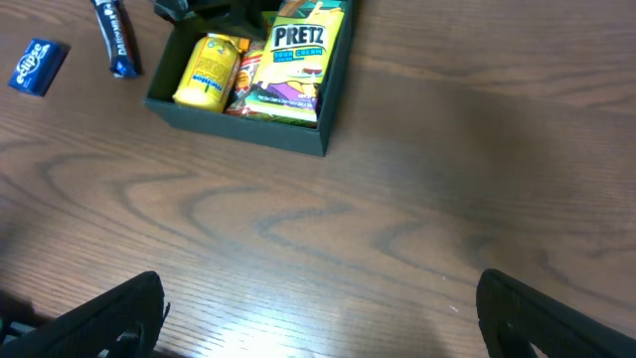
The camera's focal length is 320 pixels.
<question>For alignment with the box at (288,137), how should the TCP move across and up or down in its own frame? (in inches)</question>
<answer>Aligning the claw with the box at (288,137) in the gripper's own frame takes 1.2 in to the left and 1.4 in down.</answer>
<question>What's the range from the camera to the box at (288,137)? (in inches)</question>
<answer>The box at (288,137) sits about 13.9 in away.</answer>
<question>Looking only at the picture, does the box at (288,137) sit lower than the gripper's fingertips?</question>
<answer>No.</answer>
